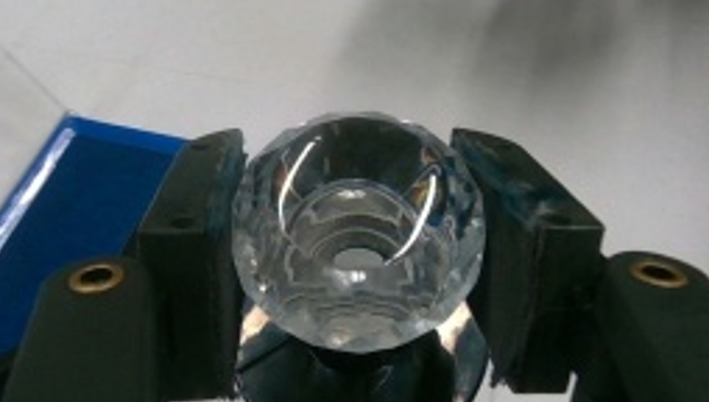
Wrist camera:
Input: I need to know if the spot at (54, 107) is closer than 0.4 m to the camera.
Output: yes
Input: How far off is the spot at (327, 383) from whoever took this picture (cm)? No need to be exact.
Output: 11 cm
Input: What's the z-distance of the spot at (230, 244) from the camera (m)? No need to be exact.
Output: 0.09 m
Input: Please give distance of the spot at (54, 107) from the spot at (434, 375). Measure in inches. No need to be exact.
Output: 10 in
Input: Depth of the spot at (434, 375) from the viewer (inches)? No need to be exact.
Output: 4 in
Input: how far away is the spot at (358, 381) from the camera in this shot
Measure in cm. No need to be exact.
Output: 11 cm
